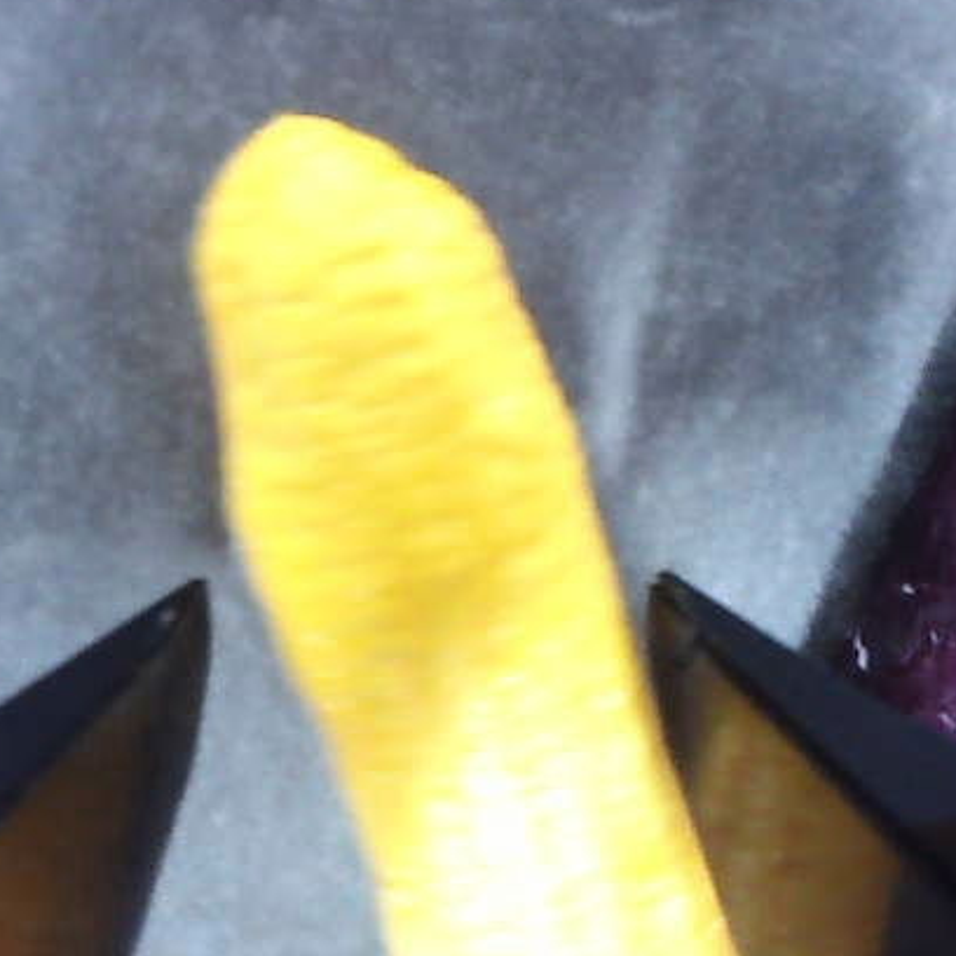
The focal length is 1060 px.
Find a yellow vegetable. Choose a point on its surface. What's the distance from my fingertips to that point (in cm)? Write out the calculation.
Where the fingertips would meet: at (429, 612), depth ≈ 13.3 cm
Yellow vegetable: at (413, 584), depth ≈ 11.5 cm
Ahead = object depth - fingertip depth = 11.5 - 13.3 = -1.8 cm
Right of the fingertips ≈ -0.2 cm
Down from the fingertips ≈ -0.7 cm
Straight-line distance = √(ahead² + right² + down²) = √((-1.8)² + (-0.2)² + (-0.7)²) = 1.9 cm
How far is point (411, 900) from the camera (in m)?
0.121
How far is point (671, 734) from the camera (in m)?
0.122
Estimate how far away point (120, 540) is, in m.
0.150
